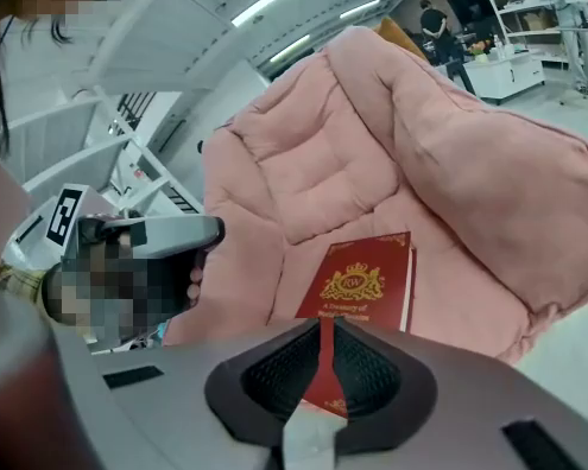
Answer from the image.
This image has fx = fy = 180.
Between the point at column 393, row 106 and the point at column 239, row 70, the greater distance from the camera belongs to the point at column 239, row 70.
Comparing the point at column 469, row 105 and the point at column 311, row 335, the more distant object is the point at column 469, row 105.
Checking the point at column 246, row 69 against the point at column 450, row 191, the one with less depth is the point at column 450, row 191.
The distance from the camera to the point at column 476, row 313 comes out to 12.4 centimeters.
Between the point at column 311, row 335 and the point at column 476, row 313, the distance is 18.5 centimeters.
